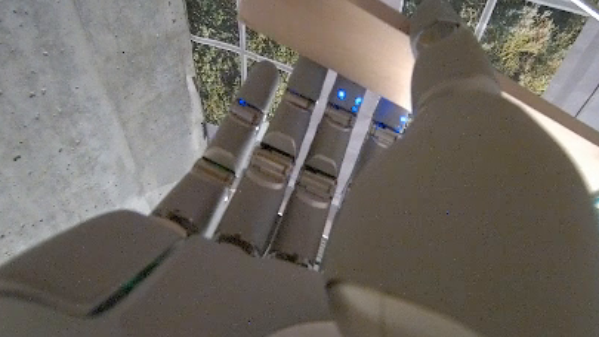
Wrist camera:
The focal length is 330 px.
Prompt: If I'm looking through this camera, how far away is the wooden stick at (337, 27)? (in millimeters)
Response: Looks like 122 millimeters.

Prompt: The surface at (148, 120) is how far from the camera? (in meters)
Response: About 0.76 meters from the camera.

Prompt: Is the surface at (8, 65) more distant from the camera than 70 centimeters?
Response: No.

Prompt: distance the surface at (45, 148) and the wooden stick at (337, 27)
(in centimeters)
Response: I'd say 62 centimeters.

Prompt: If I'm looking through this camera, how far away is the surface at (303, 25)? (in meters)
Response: About 0.13 meters.

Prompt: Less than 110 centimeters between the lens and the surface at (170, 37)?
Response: Yes.

